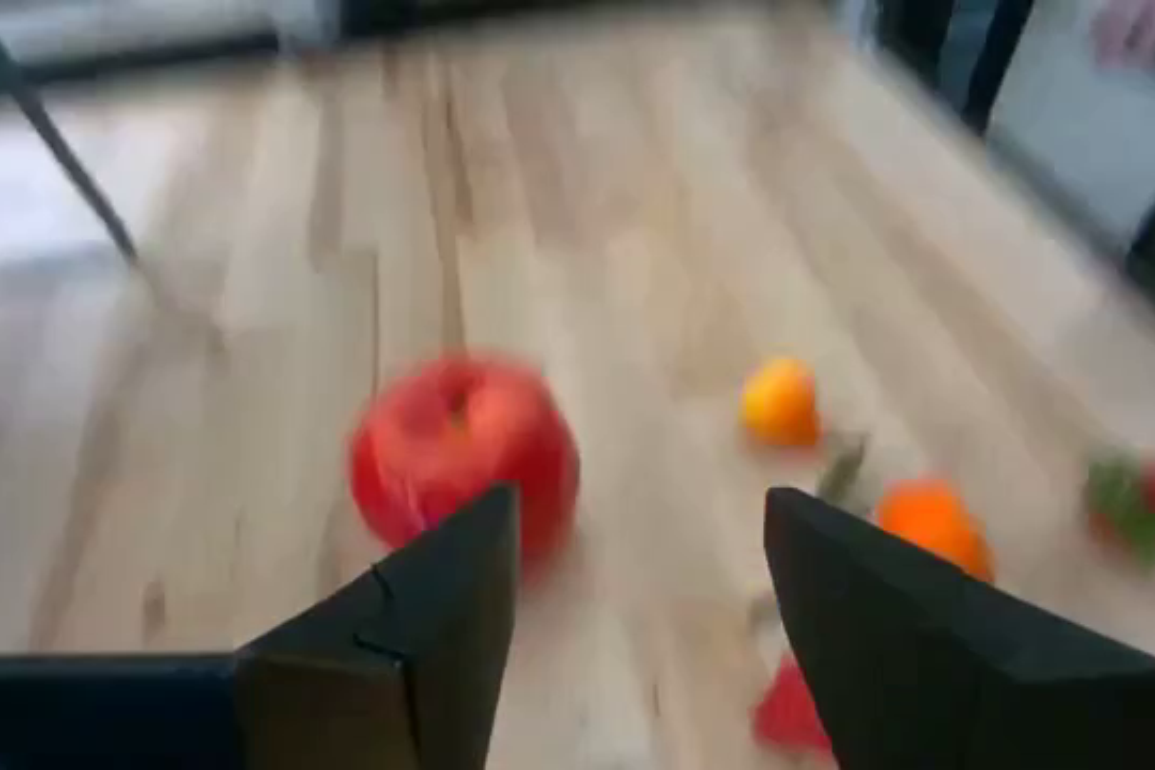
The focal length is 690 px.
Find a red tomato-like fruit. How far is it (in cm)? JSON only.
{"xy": [463, 430], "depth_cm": 22.2}
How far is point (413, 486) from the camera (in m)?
0.21
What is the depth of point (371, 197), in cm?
43.1
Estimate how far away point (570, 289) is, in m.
0.36
